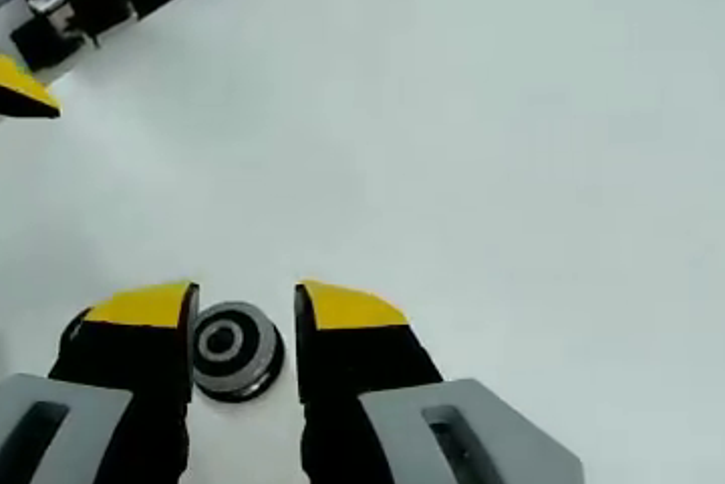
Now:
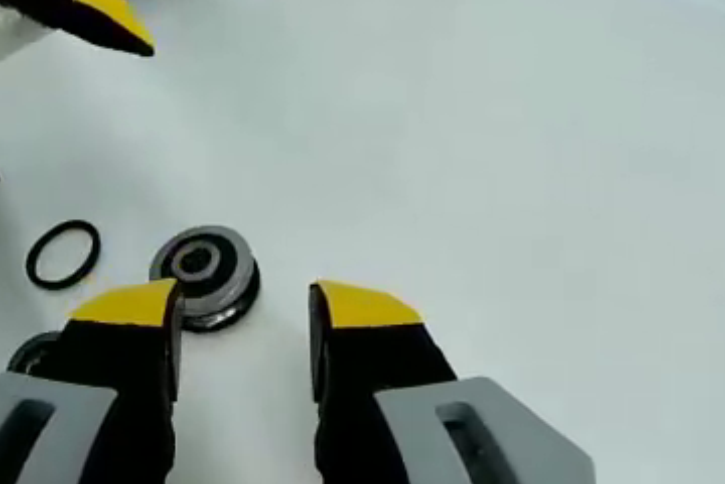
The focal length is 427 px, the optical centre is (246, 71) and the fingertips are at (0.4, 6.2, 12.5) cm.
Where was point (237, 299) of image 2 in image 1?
[262, 372]
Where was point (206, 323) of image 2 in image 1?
[238, 396]
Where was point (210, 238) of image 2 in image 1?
[231, 316]
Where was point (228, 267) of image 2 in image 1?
[252, 344]
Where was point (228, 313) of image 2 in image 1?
[255, 386]
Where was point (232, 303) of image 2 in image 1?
[258, 377]
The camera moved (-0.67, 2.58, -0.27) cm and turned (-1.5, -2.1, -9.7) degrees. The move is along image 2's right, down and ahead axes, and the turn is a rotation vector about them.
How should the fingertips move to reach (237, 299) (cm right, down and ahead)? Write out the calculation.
Match in image 1: (262, 372)
Lens distortion: too large to triangulate
Estimated depth ≈ 13.9 cm
Right of the camera ≈ -0.3 cm
Down from the camera ≈ 8.3 cm
Offset = (right, down, depth) − fingertips = (-0.3, 8.3, 13.9) − (0.4, 6.2, 12.5) = (-0.7, 2.1, 1.4) cm
If I closed now, would that point be between the fingertips? no
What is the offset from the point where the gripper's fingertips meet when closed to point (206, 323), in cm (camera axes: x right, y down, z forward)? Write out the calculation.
Match in image 1: (238, 396)
Lens distortion: too large to triangulate
Estimated depth ≈ 13.8 cm
Right of the camera ≈ -1.5 cm
Down from the camera ≈ 9.3 cm
Offset = (right, down, depth) − fingertips = (-1.5, 9.3, 13.8) − (0.4, 6.2, 12.5) = (-1.9, 3.1, 1.3) cm
If I closed now, would that point be between the fingertips? no
